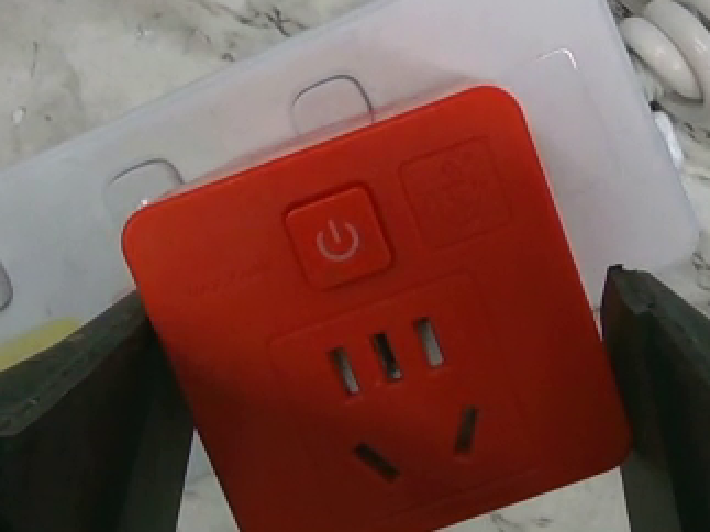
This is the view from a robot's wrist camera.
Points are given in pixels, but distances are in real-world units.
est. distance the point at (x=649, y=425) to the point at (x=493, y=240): 34 millimeters
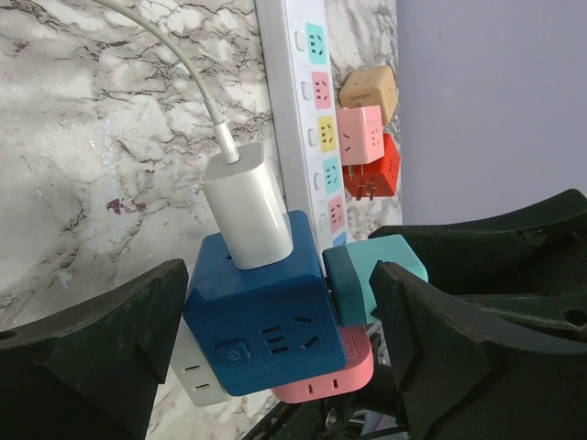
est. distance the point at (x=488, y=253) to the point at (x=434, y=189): 525 millimeters
